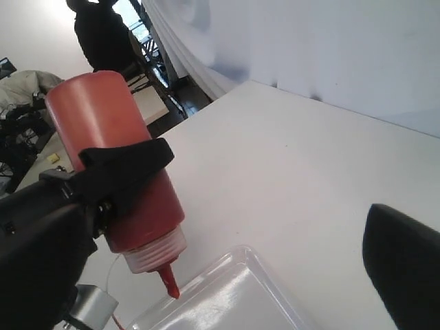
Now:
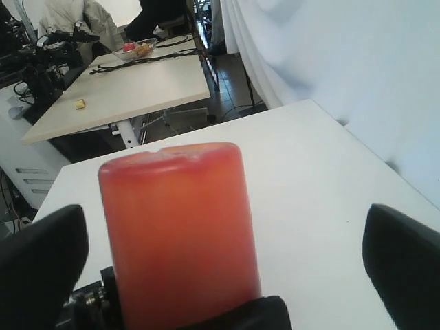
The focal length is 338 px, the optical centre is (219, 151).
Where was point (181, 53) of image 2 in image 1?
[137, 89]
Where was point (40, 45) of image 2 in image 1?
[4, 117]
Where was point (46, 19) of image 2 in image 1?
[5, 101]
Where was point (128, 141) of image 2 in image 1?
hidden
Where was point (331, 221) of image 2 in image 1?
[274, 152]
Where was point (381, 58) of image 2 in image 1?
[270, 12]
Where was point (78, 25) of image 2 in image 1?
[35, 94]
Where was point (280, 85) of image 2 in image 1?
[226, 82]
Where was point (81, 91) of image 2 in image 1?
[53, 149]
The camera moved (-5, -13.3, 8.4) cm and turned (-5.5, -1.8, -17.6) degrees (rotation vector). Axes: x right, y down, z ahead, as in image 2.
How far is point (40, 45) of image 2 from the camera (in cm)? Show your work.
Same point in image 1: (4, 117)
Lens distortion: small
Corrected for the turn = (4, 117) rotated by (5.5, 1.8, 17.6) degrees = (39, 23)
Shift in y = 23 − 45 = -22 px
Pixels from centre = 23 − 151 = -128 px
Depth = (focal length × move down − pixels from centre × move ahead) / shift = (338 × (-13.3) − (-128) × 8.4) / (-22) = (-4495.4 − (-1075.2)) / (-22) = -3420.2 / (-22) = 155.5 cm
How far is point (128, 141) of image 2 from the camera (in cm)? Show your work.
Same point in image 1: hidden, so can't triangulate
Depth by eye ≈ 137.6 cm
